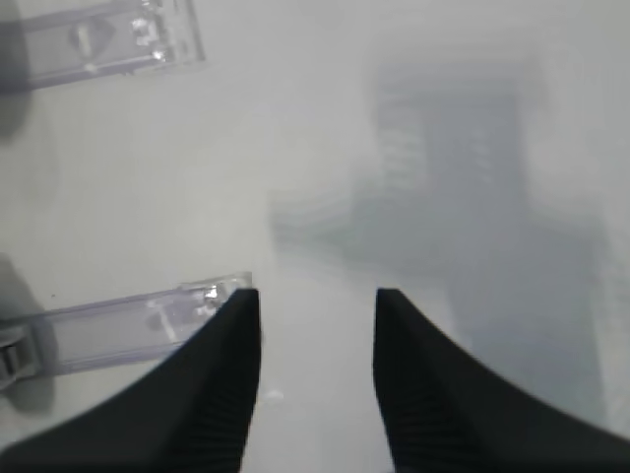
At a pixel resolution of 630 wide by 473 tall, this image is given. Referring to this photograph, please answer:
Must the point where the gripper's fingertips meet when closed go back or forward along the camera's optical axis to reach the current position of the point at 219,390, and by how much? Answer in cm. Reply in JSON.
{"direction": "back", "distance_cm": 4.6}

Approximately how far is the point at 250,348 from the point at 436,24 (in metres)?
0.19

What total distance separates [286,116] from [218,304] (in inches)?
3.99

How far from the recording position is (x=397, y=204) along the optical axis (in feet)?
0.79

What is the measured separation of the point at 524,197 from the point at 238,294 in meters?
0.18

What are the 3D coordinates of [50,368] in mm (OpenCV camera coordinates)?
(-138, 76, 251)

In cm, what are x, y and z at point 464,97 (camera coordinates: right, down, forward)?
(7.1, -6.1, 23.5)

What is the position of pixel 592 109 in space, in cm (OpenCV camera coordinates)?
(13.3, -5.4, 23.5)

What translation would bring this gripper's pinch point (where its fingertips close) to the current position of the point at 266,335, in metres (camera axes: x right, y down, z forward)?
(-0.026, 0.033, 0.125)

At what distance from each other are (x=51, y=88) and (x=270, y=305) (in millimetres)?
151

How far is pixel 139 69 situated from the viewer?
0.23 m

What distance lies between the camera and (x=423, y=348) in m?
0.09

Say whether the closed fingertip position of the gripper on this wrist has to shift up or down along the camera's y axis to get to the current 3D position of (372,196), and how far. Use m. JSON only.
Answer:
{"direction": "up", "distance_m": 0.038}

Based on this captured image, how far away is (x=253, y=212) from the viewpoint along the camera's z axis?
0.24m

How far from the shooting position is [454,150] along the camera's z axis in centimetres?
23.7

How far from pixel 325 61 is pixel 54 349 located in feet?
0.66

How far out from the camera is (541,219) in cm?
24.0

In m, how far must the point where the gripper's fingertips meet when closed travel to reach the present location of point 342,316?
0.13

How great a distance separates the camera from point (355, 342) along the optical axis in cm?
24.8

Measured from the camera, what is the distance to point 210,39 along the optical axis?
233 millimetres

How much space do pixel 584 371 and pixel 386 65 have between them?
185 millimetres

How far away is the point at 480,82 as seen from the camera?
23.4cm
